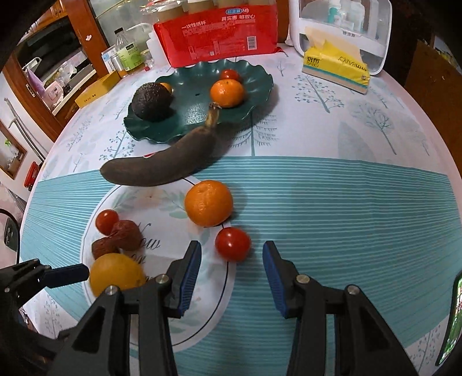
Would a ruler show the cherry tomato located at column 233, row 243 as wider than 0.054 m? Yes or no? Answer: no
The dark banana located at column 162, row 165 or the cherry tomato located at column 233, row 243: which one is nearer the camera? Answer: the cherry tomato
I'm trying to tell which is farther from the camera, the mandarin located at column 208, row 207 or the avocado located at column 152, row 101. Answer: the avocado
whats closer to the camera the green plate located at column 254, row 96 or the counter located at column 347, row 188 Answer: the counter
